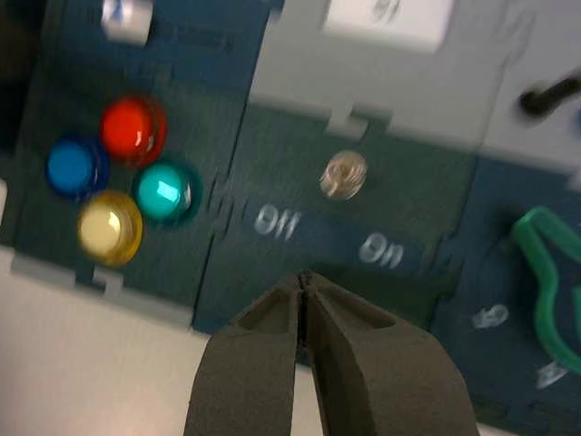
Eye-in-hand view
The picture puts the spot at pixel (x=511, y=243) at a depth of 16.1 centimetres.
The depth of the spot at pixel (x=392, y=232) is 16.7 centimetres.
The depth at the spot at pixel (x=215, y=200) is 17.6 centimetres.
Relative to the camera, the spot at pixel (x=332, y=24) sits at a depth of 17.0 centimetres.
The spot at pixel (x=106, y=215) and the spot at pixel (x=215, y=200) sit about 5.1 centimetres from each other.
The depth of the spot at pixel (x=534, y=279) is 15.9 centimetres.
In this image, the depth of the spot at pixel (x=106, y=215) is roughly 17.5 centimetres.
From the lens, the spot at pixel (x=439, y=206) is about 16.5 centimetres away.
